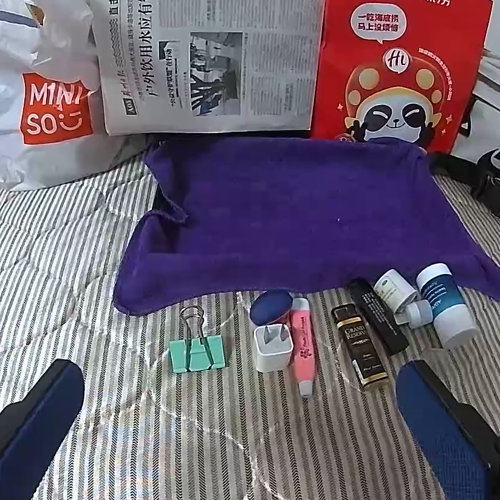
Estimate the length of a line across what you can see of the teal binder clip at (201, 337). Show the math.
Physical size: about 3.8 cm
Endpoints: (170, 341), (219, 335)
Apparent size = sqrt((219 - 170)^2 + (341 - 335)^2) = 49 px
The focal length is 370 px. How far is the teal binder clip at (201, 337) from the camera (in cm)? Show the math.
Distance from the camera = focal length * physical size / apparent size = 370 * 3.8 / 49 = 28.7 cm
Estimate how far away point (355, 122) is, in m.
0.454
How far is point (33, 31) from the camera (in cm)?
25.6
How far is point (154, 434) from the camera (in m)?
0.245
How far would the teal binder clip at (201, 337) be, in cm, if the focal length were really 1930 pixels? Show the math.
Distance from the camera = focal length * physical size / apparent size = 1930 * 3.8 / 49 = 149.7 cm
